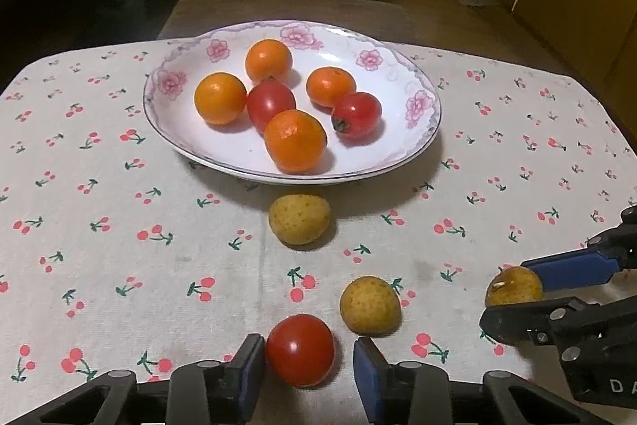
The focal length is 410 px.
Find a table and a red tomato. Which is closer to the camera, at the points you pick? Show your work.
Table: pixel (38, 222), depth: about 19.4 cm
Red tomato: pixel (300, 350), depth: about 14.3 cm
Comparison: 14.3 < 19.4
Closer to the camera: red tomato
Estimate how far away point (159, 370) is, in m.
0.162
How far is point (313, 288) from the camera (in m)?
0.193
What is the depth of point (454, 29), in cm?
101.8
